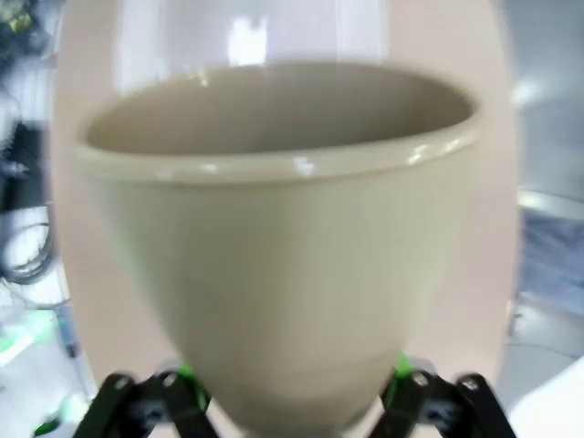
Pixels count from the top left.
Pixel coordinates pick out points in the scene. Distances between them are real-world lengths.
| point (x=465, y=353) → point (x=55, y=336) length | 661 millimeters. |
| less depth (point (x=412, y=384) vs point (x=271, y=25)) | Point (x=412, y=384). |
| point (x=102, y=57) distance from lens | 272 millimeters. |
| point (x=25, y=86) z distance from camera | 361 millimeters. |
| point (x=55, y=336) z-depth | 432 millimeters. |
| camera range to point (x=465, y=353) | 425 millimeters. |
